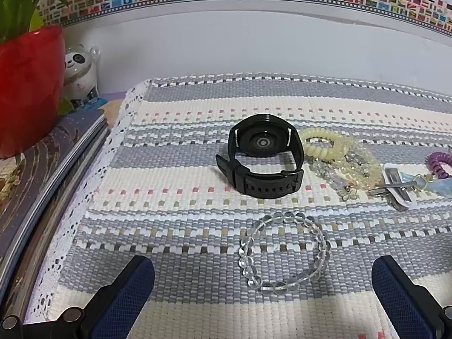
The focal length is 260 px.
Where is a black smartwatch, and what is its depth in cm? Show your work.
Location: (260, 134)
Endpoints: (260, 114), (260, 198)
Size in pixels = 198 - 114 = 84 px
Real size: about 6.9 cm
Depth = focal length * real size / size in pixels = 260 * 6.9 / 84 = 21.4 cm
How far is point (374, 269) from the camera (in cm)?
10.6
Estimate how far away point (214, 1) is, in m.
0.290
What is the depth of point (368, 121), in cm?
29.8
